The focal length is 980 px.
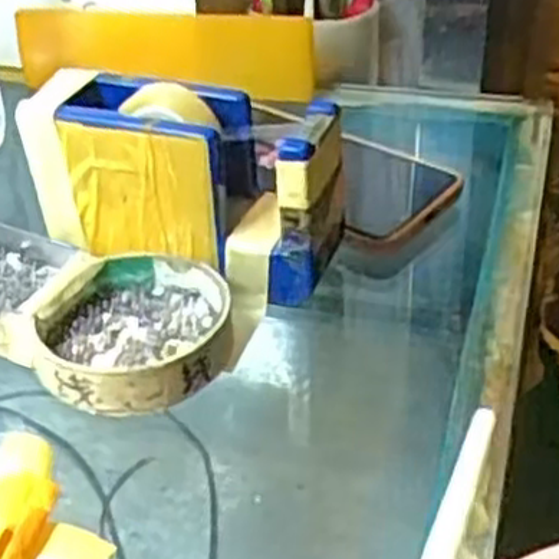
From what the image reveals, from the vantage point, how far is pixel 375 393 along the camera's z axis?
0.622 m

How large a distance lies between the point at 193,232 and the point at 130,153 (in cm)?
4.4

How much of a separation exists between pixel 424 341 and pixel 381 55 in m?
0.195

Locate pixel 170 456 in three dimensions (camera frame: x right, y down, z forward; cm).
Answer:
(-6.6, 10.7, 58.8)

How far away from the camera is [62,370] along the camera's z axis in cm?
37.7

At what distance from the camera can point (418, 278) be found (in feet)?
2.183

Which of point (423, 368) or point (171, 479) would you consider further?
point (423, 368)

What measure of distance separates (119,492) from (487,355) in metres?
0.263

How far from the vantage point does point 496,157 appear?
60.2cm

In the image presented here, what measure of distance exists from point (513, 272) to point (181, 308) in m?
0.152

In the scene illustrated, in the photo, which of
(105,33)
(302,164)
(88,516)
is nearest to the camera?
(302,164)

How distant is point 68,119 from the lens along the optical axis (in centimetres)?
41.6

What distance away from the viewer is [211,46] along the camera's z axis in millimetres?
602

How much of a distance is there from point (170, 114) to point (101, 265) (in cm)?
7.6

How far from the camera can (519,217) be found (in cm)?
49.3

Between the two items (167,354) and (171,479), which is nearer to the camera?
(167,354)

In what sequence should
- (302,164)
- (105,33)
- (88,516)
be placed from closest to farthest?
(302,164)
(88,516)
(105,33)

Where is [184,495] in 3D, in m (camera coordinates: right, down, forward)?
(-0.055, 0.125, 0.562)

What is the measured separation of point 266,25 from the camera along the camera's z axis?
580mm

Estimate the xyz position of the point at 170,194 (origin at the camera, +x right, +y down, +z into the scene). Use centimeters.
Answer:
(-4.7, -3.6, 41.7)

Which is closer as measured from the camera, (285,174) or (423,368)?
(285,174)

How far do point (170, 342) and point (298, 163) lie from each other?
0.094 meters

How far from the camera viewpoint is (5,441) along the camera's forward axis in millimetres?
343
